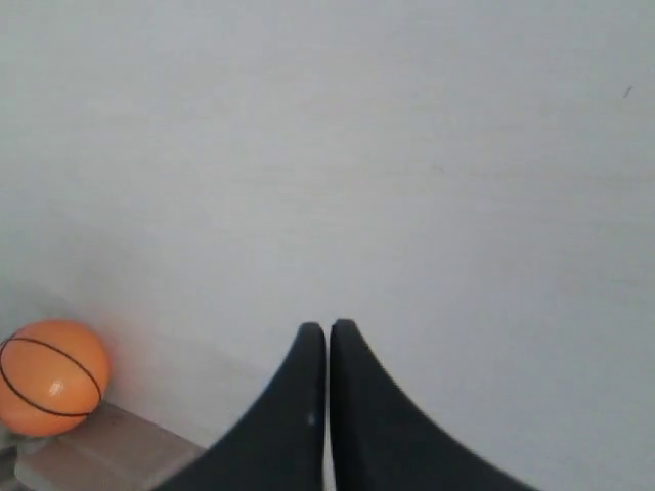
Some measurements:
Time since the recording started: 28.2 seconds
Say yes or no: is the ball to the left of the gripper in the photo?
Yes, the ball is to the left of the gripper.
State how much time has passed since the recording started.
28.2 seconds have passed since the recording started.
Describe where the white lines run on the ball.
The lines on the ball are black, not white, and they curve across its surface.
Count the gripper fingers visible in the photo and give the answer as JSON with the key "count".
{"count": 2}
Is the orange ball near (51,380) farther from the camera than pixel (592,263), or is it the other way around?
the orange ball near (51,380)
